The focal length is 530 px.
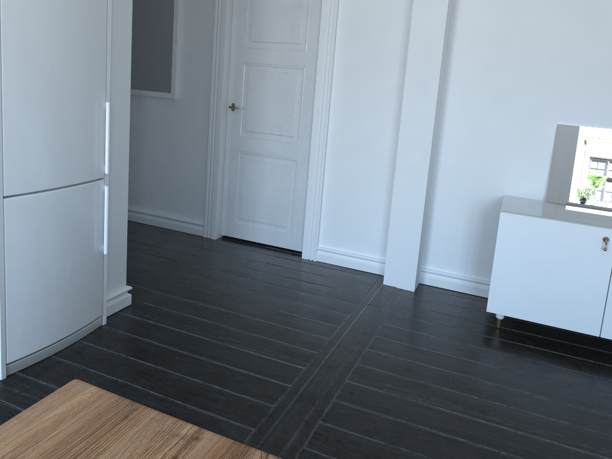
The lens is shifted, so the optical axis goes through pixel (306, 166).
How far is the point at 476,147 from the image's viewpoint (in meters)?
3.58

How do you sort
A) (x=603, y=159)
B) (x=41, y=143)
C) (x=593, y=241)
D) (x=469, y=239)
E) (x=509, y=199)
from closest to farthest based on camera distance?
(x=41, y=143) < (x=593, y=241) < (x=603, y=159) < (x=469, y=239) < (x=509, y=199)

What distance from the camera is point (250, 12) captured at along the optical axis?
13.7 feet

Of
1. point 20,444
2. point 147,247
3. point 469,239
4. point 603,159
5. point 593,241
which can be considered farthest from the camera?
point 147,247

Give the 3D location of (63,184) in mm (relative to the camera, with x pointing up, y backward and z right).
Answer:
(-84, -2441, -1124)

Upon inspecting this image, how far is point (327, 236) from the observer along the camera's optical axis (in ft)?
13.4

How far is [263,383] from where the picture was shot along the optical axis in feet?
7.98

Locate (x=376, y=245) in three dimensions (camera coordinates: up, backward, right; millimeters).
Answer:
(-593, -3941, 526)

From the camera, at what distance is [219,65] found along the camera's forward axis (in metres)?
4.23

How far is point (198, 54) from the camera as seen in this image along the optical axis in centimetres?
433

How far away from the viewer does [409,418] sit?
226 cm

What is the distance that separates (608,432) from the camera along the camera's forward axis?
2.27 meters

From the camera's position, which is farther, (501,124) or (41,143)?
(501,124)

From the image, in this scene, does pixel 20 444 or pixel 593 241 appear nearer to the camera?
pixel 20 444

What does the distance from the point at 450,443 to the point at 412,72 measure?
222 cm

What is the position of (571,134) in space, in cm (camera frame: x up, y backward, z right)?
(21, -333, 168)

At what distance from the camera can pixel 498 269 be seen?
3.08 metres

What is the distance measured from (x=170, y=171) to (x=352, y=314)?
218 centimetres

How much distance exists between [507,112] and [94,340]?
9.27ft

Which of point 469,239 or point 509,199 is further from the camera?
point 509,199

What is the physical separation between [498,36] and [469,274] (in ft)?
5.37

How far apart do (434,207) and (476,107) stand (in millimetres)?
751

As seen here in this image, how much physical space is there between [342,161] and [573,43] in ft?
5.63
